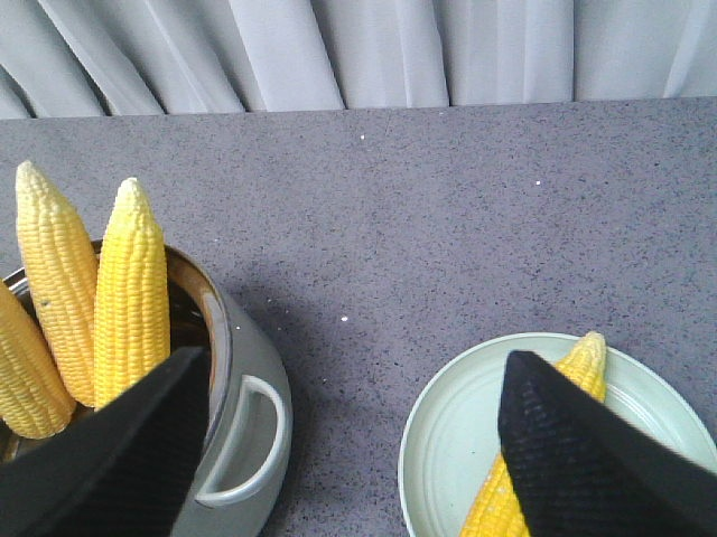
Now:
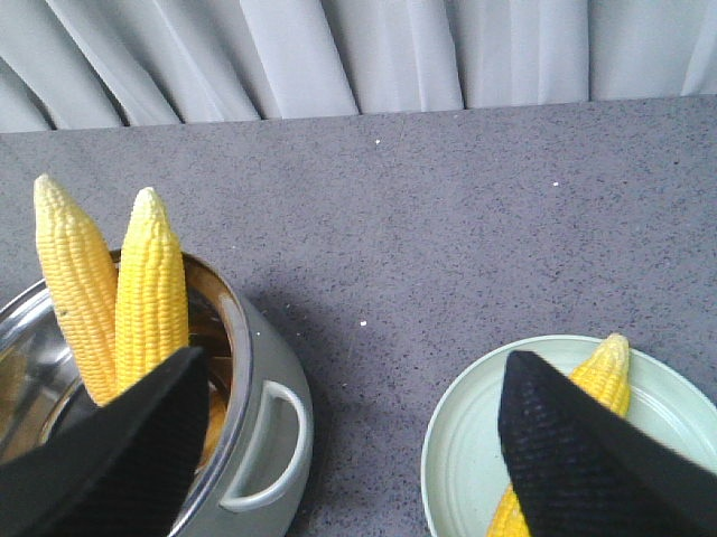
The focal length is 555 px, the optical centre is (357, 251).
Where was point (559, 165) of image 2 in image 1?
[542, 164]
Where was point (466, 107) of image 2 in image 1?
[451, 105]
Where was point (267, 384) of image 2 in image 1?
[246, 378]
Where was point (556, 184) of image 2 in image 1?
[538, 182]
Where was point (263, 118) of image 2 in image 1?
[248, 110]
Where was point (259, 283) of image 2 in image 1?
[240, 277]
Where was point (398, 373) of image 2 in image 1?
[378, 368]
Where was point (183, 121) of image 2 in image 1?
[166, 112]
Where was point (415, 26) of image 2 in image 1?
[401, 22]
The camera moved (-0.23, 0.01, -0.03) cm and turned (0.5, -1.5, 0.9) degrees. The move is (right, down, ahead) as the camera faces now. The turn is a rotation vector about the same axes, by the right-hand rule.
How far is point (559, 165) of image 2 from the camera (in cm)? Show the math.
Same point in image 1: (542, 164)
Lens distortion: small
With the camera's turn undone = (542, 164) rotated by (-0.5, 1.5, -0.9) degrees = (557, 165)
Shift in x = 557 - 559 = -2 px, too small to triangulate
Depth by eye: about 53.4 cm
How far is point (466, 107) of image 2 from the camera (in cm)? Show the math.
Same point in image 1: (451, 105)
Lens distortion: small
With the camera's turn undone = (451, 105) rotated by (-0.5, 1.5, -0.9) degrees = (464, 108)
Shift in x = 464 - 466 = -2 px, too small to triangulate
Depth by eye: about 62.3 cm
